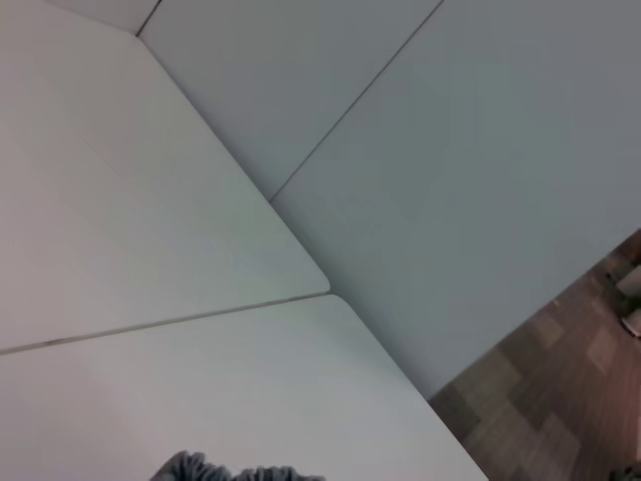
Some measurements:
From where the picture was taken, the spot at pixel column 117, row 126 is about 79.2 cm away.
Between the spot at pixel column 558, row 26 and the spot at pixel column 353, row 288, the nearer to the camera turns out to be the spot at pixel column 558, row 26.
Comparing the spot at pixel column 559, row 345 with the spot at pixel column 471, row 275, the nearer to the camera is the spot at pixel column 471, row 275.
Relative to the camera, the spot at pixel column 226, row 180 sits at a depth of 89.5 cm.
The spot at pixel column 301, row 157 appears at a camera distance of 91.2 cm.
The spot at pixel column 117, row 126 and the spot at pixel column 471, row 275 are 49.7 cm apart.
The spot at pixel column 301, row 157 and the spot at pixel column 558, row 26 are 38.0 cm apart.
